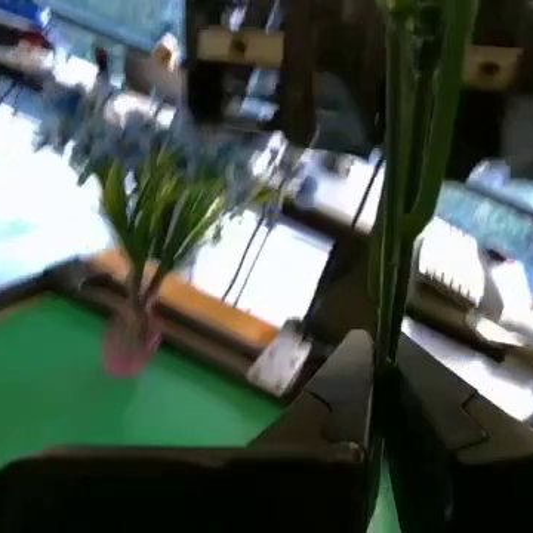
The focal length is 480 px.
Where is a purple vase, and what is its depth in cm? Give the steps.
Position in the image: (135, 335)
Edge pixels: (104, 341), (159, 341)
Size in pixels = 159 - 104 = 55 px
True size ≈ 5.6 cm
Distance = focal length * true size / size in pixels = 480 * 5.6 / 55 = 48.9 cm
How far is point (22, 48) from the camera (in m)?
2.13
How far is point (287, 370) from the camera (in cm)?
61.1
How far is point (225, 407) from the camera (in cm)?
53.9
